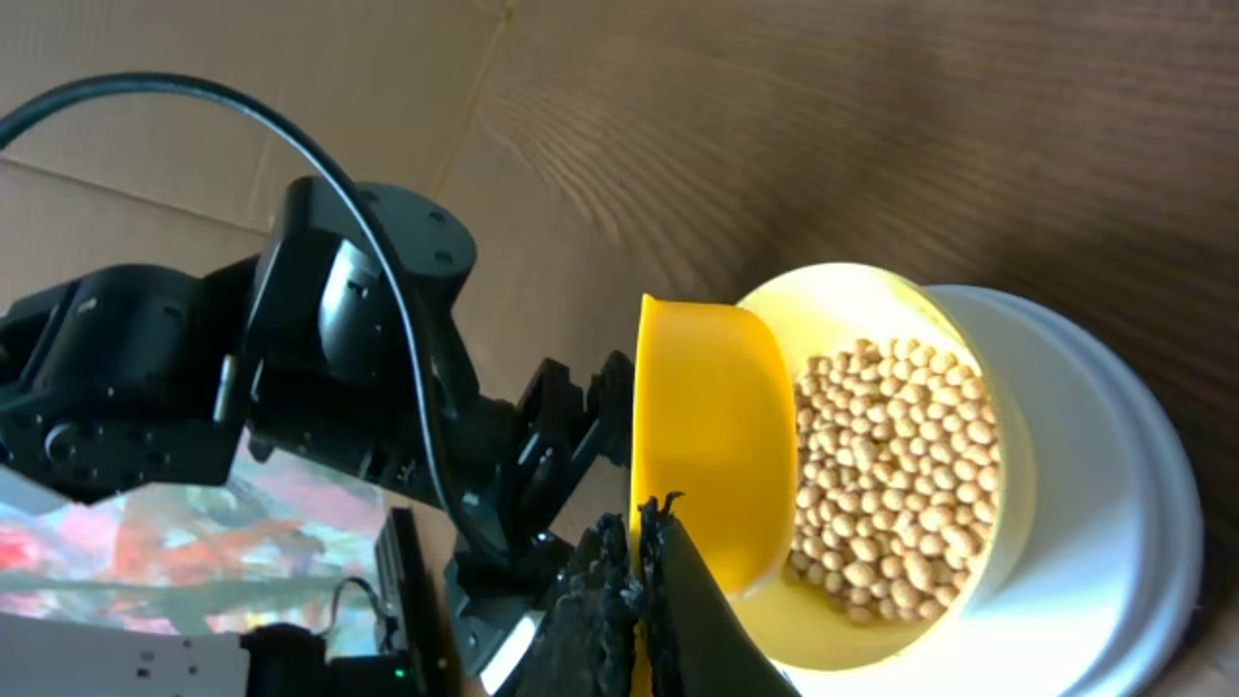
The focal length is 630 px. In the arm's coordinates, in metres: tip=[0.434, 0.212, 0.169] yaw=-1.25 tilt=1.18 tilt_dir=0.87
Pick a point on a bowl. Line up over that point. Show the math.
Bowl: at (827, 306)
Going straight down, the gripper lands at: (933, 609)
Gap right in the image ≈ -0.019 m
Gap up in the image ≈ 0.095 m
Image right, in the arm's axes = (cos(yaw), sin(yaw)) = (cos(-1.25), sin(-1.25)) = (0.315, -0.949)
Image up, in the arm's axes = (-sin(yaw), cos(yaw)) = (0.949, 0.315)
Move = gap right × image right + gap up × image up = -0.019 × (0.315, -0.949) + 0.095 × (0.949, 0.315) = (0.084, 0.048) m
Goal = tip + move = (0.434, 0.212) + (0.084, 0.048) = (0.518, 0.260) m
Length of the move = √(0.084² + 0.048²) = 0.097 m
Lined up before moving (within 0.02 m)? 0.097 ≥ 0.02, so no
